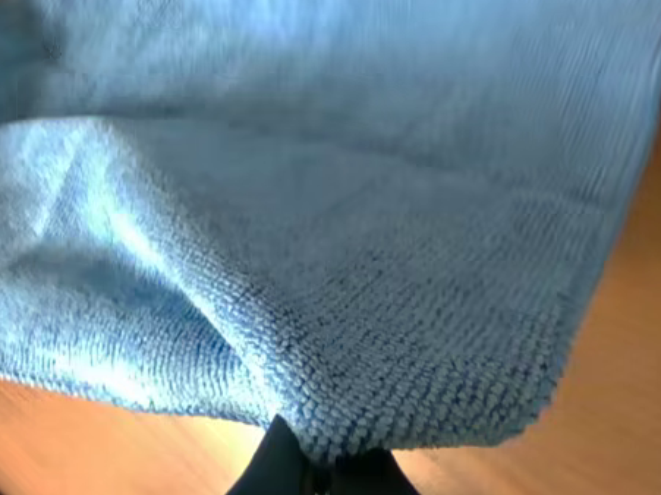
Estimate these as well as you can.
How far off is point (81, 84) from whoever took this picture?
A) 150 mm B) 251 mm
B
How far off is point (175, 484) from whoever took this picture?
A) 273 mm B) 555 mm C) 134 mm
A
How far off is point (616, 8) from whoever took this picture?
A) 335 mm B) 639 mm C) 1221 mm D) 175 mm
D
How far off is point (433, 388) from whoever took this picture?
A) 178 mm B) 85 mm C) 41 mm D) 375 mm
B
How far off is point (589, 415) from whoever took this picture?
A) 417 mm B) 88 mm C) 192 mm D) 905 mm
C
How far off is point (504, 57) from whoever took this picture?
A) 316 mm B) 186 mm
B
